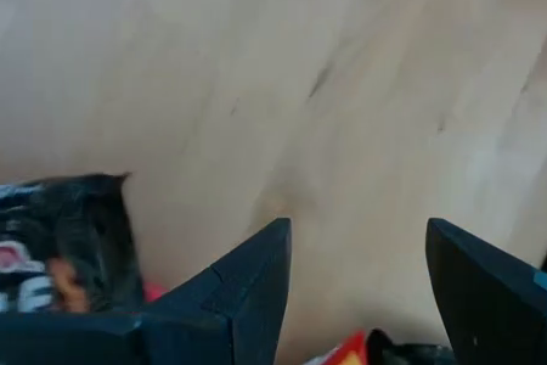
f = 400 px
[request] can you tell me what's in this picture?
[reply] a dark gripper is over a light wooden surface, with a shiny black packet on the left and something red, yellow and black partly in view at the bottom.
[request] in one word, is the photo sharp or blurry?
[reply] blurry
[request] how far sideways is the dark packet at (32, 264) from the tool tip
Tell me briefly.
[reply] Should be 11.0cm left.
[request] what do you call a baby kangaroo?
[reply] a joey
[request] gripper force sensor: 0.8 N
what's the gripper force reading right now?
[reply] 0.8 N
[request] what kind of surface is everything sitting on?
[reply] a light wooden surface
